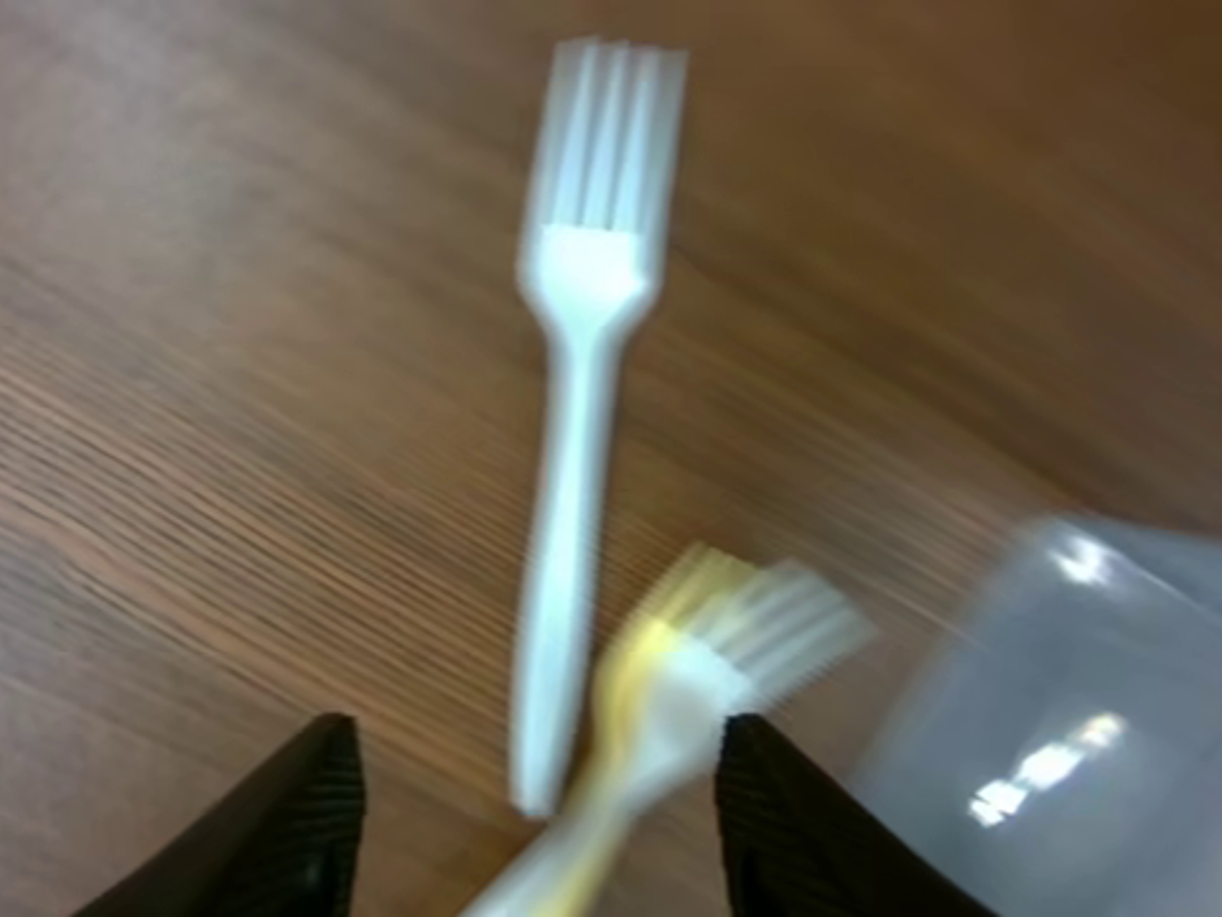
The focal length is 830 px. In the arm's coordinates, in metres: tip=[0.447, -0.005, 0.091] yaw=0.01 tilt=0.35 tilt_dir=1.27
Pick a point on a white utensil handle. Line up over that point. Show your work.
White utensil handle: at (561, 561)
Going straight down, the gripper lands at: (495, 548)
Gap right in the image ≈ 0.015 m
Gap up in the image ≈ -0.003 m
Image right, in the arm's axes = (cos(yaw), sin(yaw)) = (cos(0.01), sin(0.01)) = (1.000, 0.010)
Image up, in the arm's axes = (-sin(yaw), cos(yaw)) = (-0.010, 1.000)
Move = gap right * image right + gap up * image up = 0.015 * (1.000, 0.010) + (-0.003) * (-0.010, 1.000) = (0.015, -0.003) m
Target = tip + move = (0.447, -0.005) + (0.015, -0.003) = (0.462, -0.008) m
Distance to move = sqrt(0.015^2 + (-0.003)^2) = 0.015 m
Lined up already (within 0.02 m)? 0.015 < 0.02, so yes
